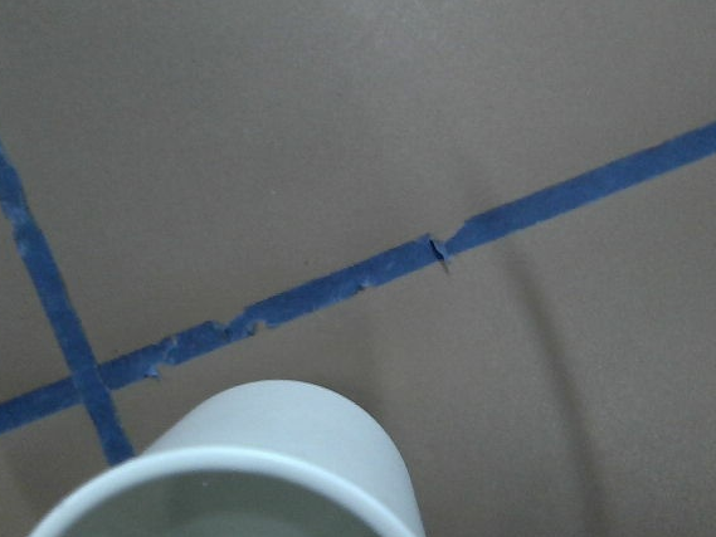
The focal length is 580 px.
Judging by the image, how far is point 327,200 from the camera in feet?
0.63

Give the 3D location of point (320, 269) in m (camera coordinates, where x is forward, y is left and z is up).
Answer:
(0.192, 0.013, 0.000)

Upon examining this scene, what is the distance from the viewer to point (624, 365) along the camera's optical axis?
0.19m

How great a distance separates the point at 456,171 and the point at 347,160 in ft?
0.12

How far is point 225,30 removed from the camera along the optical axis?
7.54 inches

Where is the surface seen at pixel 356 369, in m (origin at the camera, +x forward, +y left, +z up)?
(0.193, 0.000, -0.034)

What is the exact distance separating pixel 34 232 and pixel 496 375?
0.527 ft

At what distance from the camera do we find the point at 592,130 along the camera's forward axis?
19.3 centimetres

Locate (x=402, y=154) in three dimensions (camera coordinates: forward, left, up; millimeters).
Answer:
(192, -14, 38)

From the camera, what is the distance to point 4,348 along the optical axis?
7.54 inches

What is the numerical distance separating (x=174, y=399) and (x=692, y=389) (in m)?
0.17

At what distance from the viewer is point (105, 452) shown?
193 mm

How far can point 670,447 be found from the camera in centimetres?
19.3

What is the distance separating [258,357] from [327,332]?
0.97 inches

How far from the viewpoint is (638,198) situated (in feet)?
0.63

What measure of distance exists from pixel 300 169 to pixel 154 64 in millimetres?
59

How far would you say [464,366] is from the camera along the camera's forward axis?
19.3 centimetres

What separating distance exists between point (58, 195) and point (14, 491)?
10.1cm
